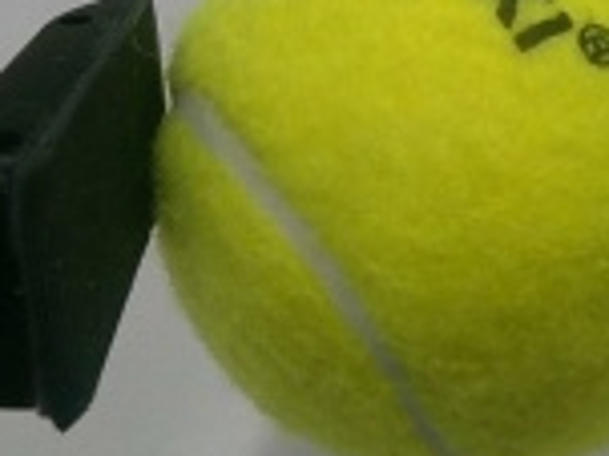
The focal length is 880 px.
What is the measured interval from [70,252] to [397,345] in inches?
1.24

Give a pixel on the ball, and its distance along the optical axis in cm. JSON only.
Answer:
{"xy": [453, 183], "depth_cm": 6.5}

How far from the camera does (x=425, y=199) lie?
66 mm

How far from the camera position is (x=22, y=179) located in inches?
2.92

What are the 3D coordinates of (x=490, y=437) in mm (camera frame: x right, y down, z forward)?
(16, 18, 77)

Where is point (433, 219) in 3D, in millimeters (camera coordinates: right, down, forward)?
(10, -1, 66)

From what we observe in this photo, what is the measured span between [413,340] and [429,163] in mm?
15

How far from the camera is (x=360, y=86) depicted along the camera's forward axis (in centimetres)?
6.7

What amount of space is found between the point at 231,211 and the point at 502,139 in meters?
0.02

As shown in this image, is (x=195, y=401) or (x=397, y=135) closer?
(x=397, y=135)

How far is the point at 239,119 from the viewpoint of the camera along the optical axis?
73 mm

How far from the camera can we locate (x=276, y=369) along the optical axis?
80 millimetres

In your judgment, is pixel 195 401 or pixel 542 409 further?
pixel 195 401

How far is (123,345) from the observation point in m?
0.20

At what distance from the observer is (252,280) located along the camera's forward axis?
0.08 metres

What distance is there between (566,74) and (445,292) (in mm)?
19

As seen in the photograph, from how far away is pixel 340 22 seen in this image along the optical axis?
2.72 inches
